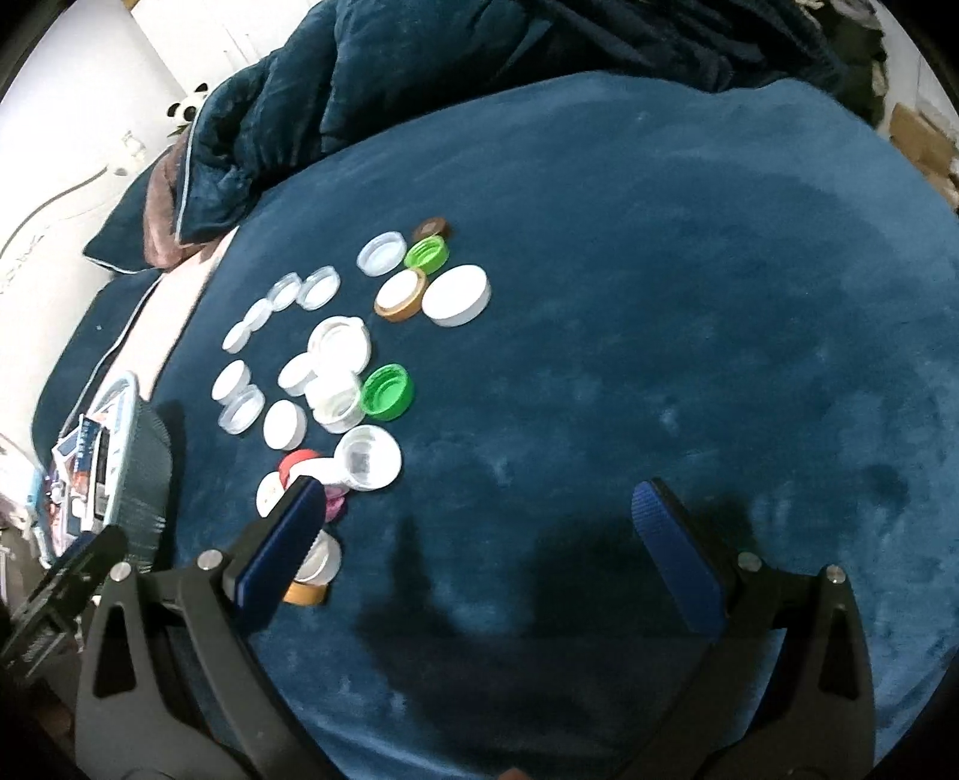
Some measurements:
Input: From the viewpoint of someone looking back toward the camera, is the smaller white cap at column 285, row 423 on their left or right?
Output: right
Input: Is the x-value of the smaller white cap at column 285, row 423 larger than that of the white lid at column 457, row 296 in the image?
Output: no
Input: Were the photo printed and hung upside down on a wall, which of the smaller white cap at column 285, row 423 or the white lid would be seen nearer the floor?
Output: the white lid
